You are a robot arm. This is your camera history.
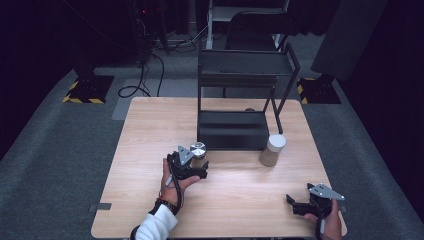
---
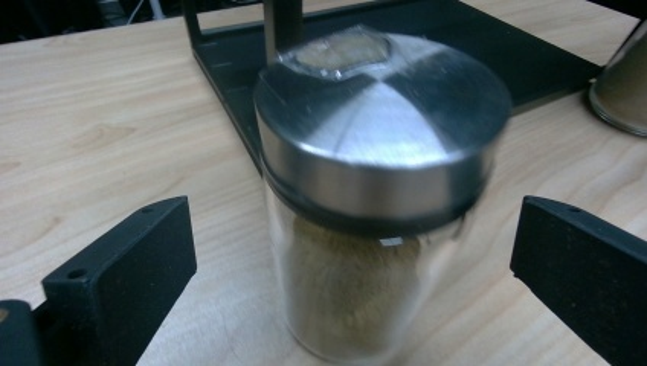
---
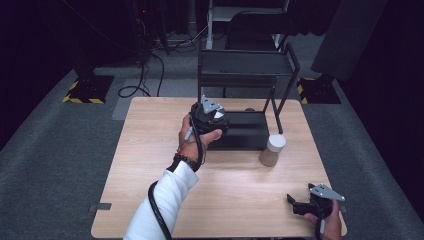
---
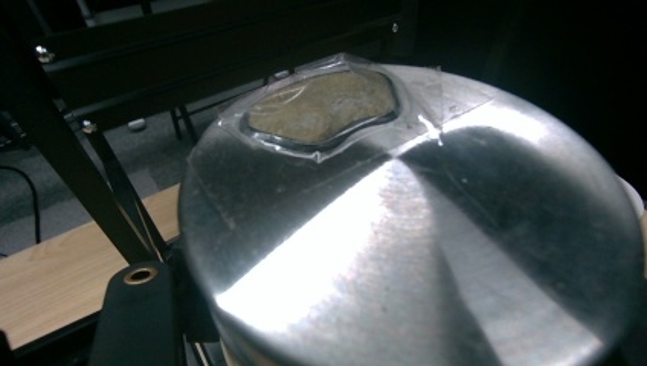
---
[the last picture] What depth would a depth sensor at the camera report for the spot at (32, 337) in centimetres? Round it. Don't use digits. Twenty-nine centimetres
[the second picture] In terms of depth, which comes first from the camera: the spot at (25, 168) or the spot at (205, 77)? The spot at (25, 168)
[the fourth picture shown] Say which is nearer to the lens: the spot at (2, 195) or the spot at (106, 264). The spot at (106, 264)
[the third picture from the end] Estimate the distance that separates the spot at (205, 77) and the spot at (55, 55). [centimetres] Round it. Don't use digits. Fifteen centimetres
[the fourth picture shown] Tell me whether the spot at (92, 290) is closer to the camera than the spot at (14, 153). Yes
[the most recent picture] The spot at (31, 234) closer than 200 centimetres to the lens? Yes
